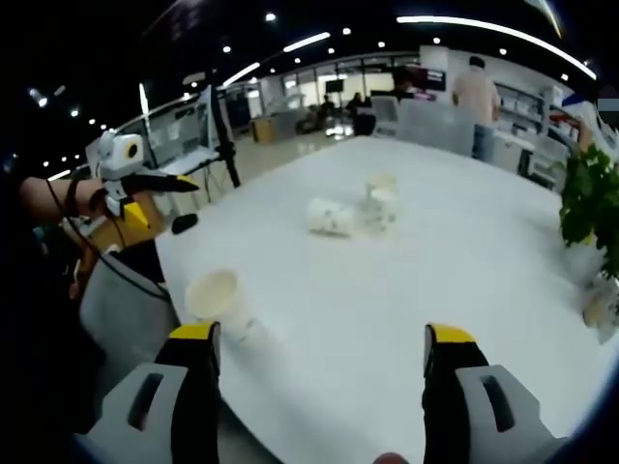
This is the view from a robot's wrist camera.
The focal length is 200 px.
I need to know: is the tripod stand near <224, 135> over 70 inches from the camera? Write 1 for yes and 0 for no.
0
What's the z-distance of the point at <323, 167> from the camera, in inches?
approx. 29.6 inches
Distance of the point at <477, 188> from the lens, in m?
approx. 0.526 metres
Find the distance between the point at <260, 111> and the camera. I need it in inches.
approx. 192.4 inches
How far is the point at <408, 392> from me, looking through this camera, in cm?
approx. 16.8 centimetres
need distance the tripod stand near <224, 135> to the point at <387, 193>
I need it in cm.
approx. 68.8 centimetres
